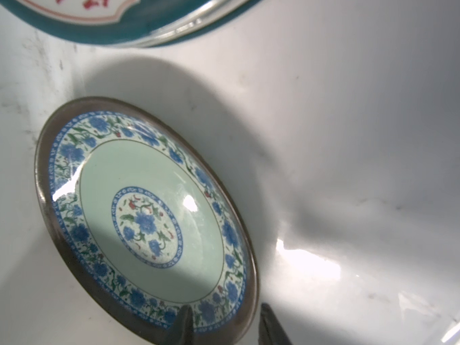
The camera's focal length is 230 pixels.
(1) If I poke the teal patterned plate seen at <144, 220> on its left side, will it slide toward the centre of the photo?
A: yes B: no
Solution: A
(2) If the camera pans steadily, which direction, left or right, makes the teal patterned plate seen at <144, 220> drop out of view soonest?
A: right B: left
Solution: A
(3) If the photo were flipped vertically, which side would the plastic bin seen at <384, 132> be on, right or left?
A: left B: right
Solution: B
